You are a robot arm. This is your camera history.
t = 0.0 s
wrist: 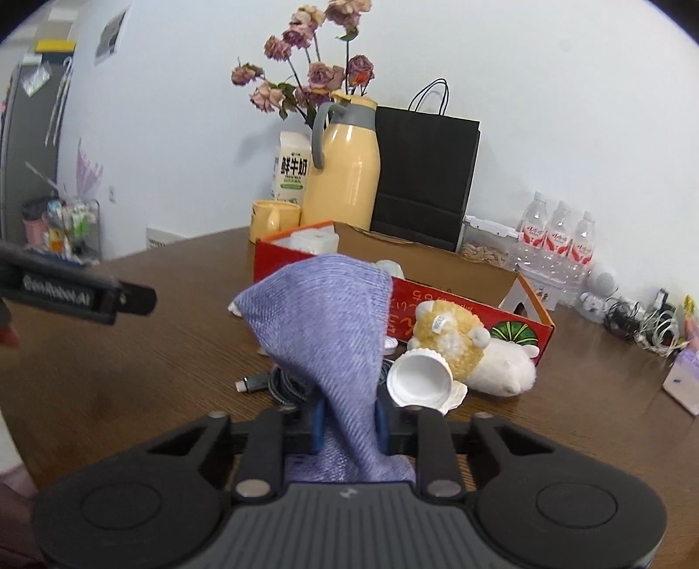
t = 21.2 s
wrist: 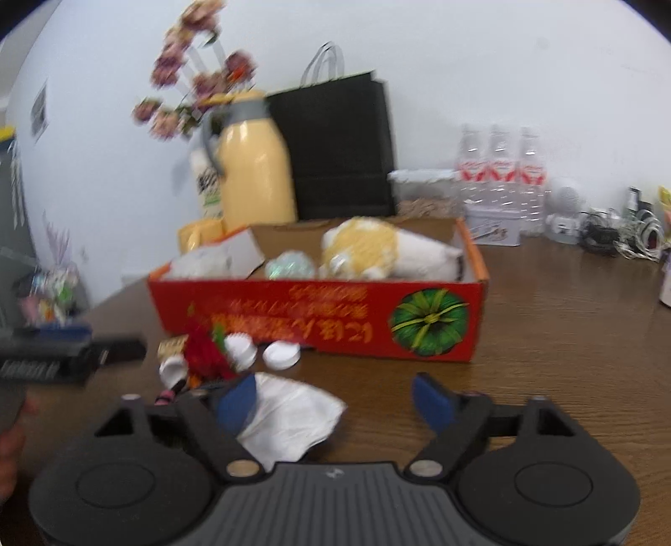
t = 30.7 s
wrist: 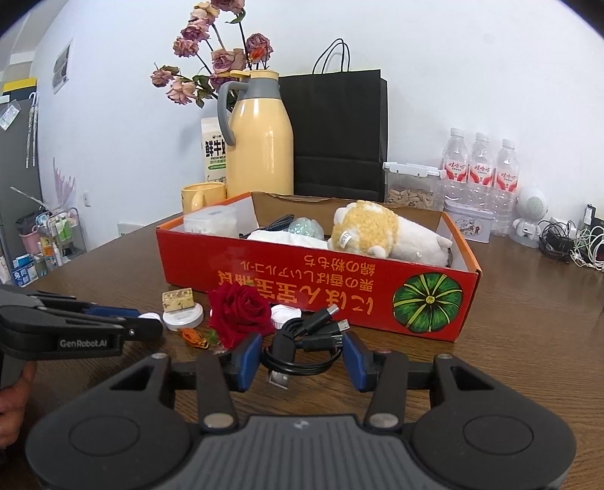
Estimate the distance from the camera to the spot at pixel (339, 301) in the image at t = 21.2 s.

9.4 inches

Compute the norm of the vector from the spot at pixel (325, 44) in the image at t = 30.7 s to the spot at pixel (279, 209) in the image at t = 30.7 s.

19.4 inches

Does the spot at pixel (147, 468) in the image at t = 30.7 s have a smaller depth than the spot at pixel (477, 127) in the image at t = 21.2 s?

yes

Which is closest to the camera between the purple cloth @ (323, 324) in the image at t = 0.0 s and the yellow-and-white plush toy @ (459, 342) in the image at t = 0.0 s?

the purple cloth

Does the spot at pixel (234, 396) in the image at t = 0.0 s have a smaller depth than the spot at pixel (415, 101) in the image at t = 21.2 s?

yes

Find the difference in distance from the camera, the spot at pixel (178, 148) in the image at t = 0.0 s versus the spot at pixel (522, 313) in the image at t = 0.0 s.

24.0 inches

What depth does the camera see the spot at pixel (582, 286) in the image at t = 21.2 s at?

13.1 inches

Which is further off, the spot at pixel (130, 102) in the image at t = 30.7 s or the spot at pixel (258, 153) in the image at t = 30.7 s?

the spot at pixel (130, 102) in the image at t = 30.7 s

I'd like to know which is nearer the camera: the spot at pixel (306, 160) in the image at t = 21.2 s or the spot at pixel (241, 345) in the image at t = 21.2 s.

the spot at pixel (241, 345) in the image at t = 21.2 s

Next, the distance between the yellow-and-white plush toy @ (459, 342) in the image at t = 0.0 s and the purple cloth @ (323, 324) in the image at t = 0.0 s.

4.7 inches

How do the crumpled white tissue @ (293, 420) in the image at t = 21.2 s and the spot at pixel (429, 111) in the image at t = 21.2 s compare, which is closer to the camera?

the crumpled white tissue @ (293, 420) in the image at t = 21.2 s

